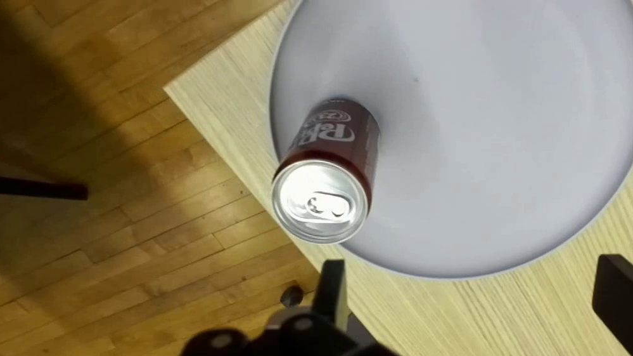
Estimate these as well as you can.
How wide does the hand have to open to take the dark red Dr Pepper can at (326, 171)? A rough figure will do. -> About 5 cm across.
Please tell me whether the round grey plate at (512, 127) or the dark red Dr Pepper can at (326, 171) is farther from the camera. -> The round grey plate, I'd say.
